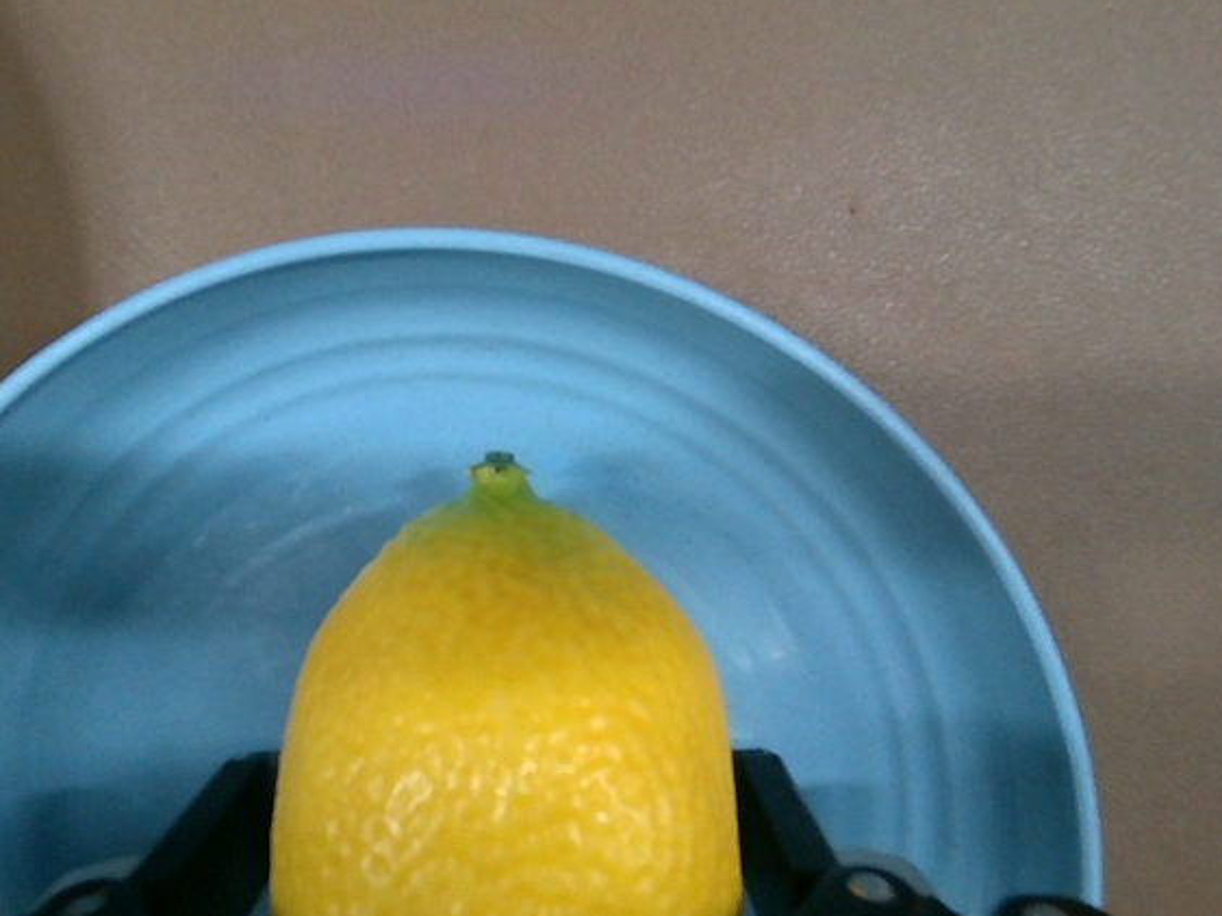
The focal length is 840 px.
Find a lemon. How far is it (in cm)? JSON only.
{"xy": [504, 793], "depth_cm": 9.2}
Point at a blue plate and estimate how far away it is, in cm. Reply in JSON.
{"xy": [105, 576], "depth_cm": 13.7}
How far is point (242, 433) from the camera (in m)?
0.13
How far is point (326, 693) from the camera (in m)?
0.10
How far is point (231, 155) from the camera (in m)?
0.14
